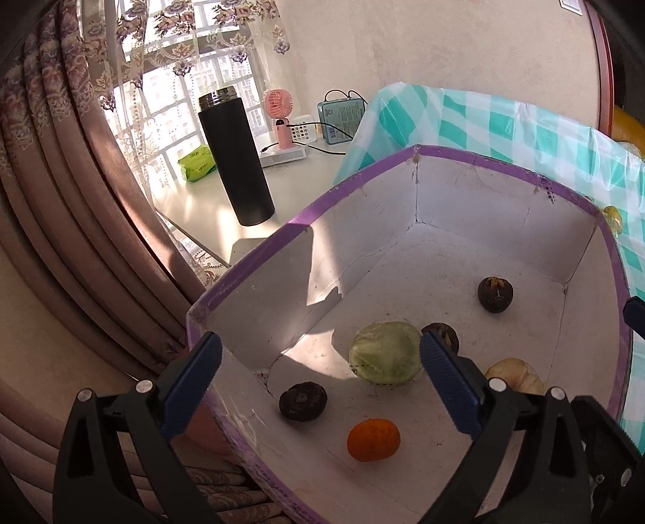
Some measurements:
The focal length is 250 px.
How far are the point at (427, 211) and the orange at (373, 439) from each other?
A: 28.5 centimeters
B: 48.5 centimeters
-> A
What's the distance to the orange at (373, 439) from the camera position?
A: 21.0 centimeters
B: 8.7 centimeters
C: 13.5 centimeters
D: 32.8 centimeters
-> C
Could you estimate how far the point at (533, 246) is from the camera?
A: 31.3 centimeters
B: 44.6 centimeters
C: 15.4 centimeters
D: 22.0 centimeters
-> D
The point at (130, 230) closer than 80 centimeters to the lens?
A: Yes
B: No
-> A
Please verify whether the lens is less than 200 centimeters from the point at (257, 94).
A: Yes
B: No
-> A
depth of the point at (427, 211)
A: 31.5 centimeters
B: 3.6 centimeters
C: 15.3 centimeters
D: 7.4 centimeters
-> A
